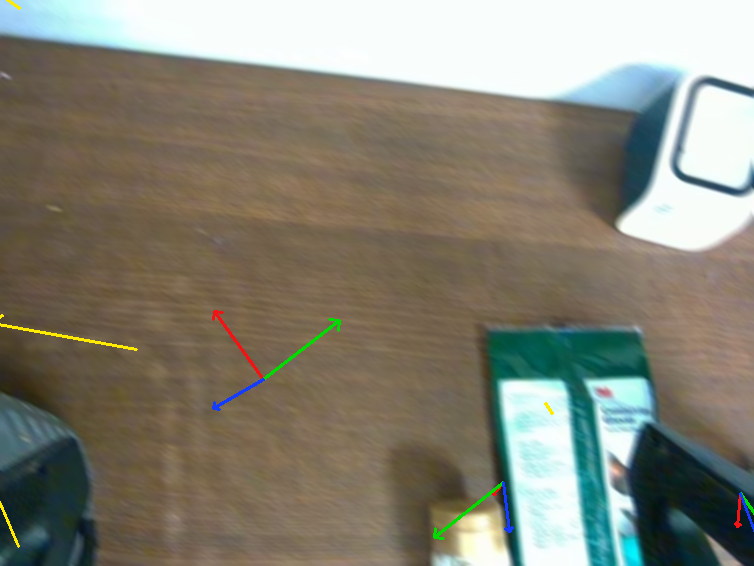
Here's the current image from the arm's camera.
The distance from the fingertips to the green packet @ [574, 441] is 34.6 centimetres.
